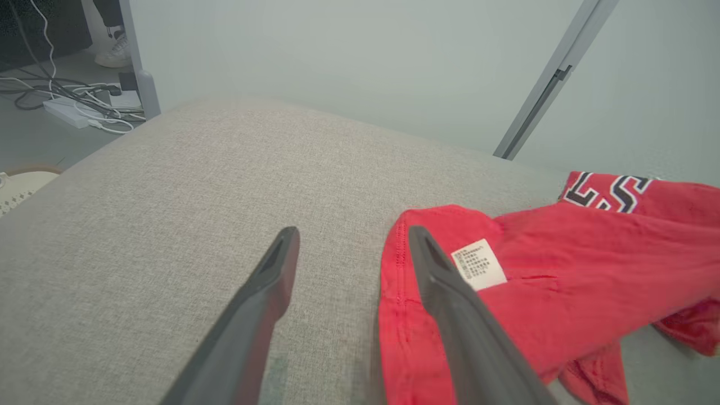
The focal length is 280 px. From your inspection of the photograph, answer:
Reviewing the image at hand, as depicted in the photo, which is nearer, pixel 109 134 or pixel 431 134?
pixel 431 134

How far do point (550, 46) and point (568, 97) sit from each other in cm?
13.7

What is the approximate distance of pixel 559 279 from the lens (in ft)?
0.597

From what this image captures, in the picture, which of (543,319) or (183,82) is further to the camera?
(183,82)

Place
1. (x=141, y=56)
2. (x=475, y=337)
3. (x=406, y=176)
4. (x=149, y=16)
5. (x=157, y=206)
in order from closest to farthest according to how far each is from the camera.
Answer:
(x=475, y=337), (x=157, y=206), (x=406, y=176), (x=149, y=16), (x=141, y=56)

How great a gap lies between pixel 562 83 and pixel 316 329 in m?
0.780

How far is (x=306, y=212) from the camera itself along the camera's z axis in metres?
0.241

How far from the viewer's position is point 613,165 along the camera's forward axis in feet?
2.397

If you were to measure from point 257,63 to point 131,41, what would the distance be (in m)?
0.320

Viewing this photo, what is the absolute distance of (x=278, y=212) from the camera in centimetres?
23.5

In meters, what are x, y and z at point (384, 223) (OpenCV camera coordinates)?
(0.023, 0.007, 0.251)

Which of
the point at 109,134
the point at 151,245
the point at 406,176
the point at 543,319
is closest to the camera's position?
the point at 543,319

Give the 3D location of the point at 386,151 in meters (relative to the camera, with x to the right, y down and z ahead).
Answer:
(0.036, -0.084, 0.364)

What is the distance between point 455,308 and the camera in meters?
0.070

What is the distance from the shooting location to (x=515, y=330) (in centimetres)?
16.7

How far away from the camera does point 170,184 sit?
24.1cm

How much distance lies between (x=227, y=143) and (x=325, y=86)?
1.476ft

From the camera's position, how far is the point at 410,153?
1.239ft

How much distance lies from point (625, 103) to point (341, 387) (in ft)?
2.908

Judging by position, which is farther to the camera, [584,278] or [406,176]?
[406,176]

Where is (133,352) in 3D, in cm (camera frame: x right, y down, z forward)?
(-12.4, 7.6, 14.6)

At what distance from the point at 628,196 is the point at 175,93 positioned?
93.5cm

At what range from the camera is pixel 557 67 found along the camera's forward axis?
606 millimetres
